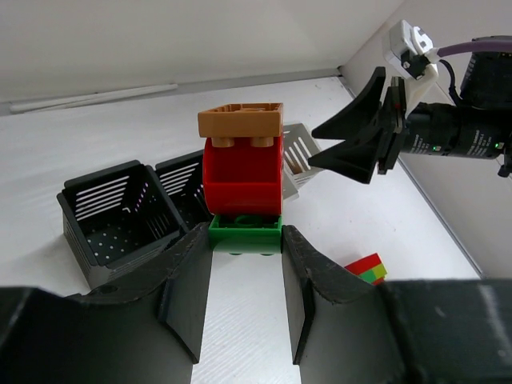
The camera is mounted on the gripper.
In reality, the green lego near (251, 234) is 1.6 cm wide.
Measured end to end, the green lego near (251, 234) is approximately 3.1 cm.
